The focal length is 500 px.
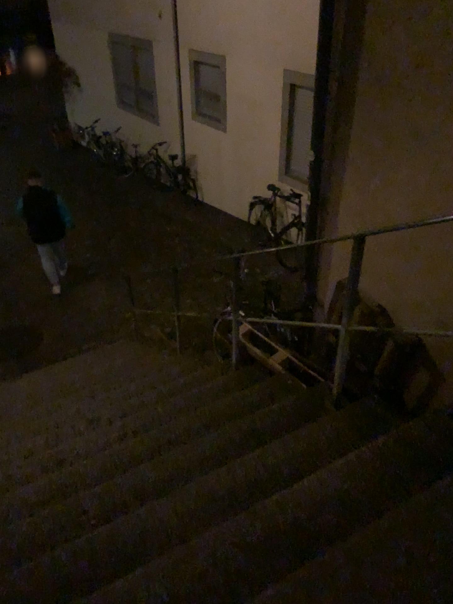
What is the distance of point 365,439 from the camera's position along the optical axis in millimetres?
2035

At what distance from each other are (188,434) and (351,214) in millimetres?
2241

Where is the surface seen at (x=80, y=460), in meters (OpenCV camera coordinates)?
(-0.75, 0.84, 2.59)

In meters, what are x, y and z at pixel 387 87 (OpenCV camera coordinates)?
(1.05, -1.36, 3.29)

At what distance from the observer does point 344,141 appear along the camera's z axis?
3723mm

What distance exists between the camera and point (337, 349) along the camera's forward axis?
221 cm

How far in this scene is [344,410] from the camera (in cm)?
222

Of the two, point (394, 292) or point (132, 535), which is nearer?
point (132, 535)

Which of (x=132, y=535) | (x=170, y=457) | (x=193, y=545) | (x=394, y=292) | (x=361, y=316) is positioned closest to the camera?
(x=193, y=545)

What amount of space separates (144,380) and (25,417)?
2.84 feet

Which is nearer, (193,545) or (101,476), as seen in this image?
(193,545)

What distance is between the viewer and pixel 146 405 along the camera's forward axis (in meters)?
3.13

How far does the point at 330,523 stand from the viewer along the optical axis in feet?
5.02

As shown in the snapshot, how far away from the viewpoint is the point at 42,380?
461cm

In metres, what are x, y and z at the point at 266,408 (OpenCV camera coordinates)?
(0.20, 0.56, 2.50)

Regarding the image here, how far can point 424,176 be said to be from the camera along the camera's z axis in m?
3.24

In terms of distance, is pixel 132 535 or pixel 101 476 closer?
pixel 132 535

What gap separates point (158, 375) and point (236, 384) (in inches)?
36.1

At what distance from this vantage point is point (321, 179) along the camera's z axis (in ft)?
12.6

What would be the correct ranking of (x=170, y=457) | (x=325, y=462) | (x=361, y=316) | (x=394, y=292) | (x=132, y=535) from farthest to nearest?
(x=361, y=316) → (x=394, y=292) → (x=170, y=457) → (x=325, y=462) → (x=132, y=535)

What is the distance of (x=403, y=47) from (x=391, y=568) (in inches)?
116

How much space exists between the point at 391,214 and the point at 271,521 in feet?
8.52

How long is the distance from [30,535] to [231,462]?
2.66 ft
